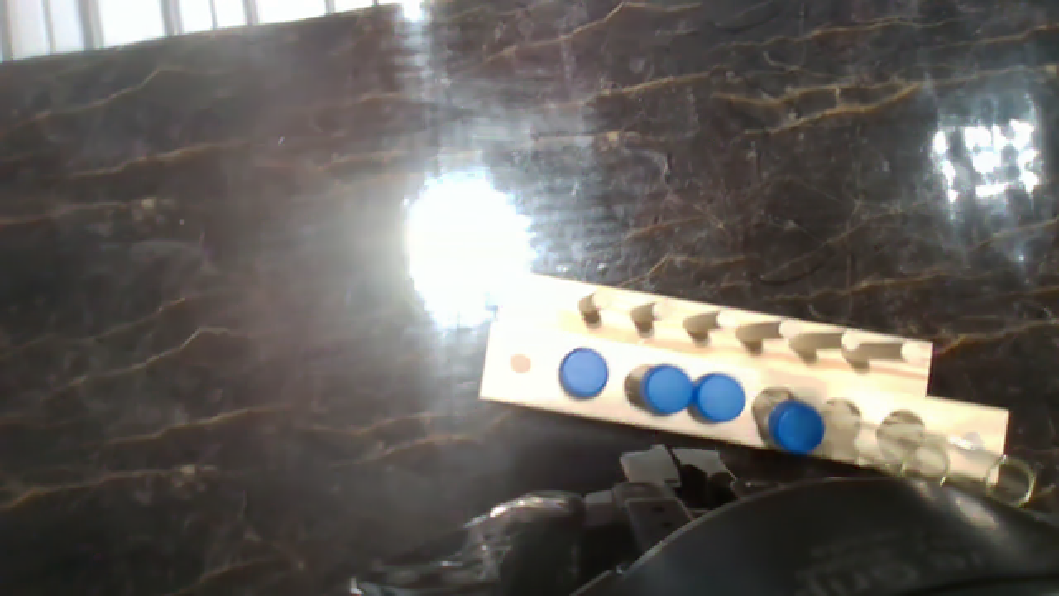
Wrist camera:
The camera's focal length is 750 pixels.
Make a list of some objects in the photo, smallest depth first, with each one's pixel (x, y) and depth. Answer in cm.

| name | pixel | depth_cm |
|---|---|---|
| blue cap tube | [717, 396] | 30.6 |
| blue cap tube | [795, 426] | 30.6 |
| blue cap tube | [583, 373] | 30.6 |
| blue cap tube | [664, 389] | 30.7 |

